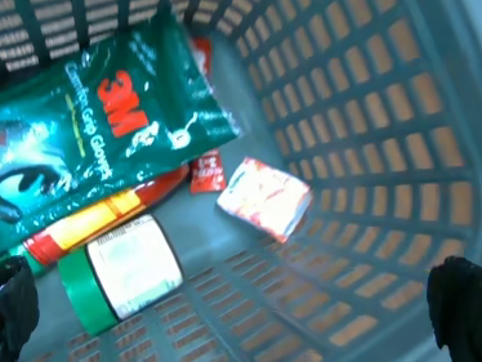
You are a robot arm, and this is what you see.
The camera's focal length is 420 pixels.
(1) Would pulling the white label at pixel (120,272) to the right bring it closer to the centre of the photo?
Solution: Yes
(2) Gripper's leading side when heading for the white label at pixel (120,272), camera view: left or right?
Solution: Left
